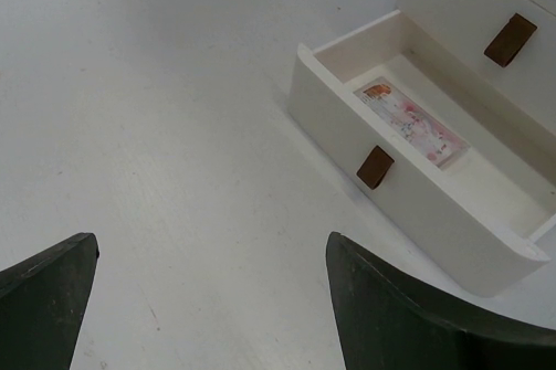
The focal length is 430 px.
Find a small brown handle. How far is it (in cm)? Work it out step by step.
Position in the image: (517, 31)
Endpoints: (499, 31), (521, 49)
Size in the image = √((521 - 499)² + (49 - 31)²) = 28 px
Real size ≈ 2.2 cm
Depth = focal length × real size / size in the image = 430 × 2.2 / 28 = 33.8 cm
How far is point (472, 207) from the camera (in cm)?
31.6
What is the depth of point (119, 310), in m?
0.348
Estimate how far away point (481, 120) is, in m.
0.445
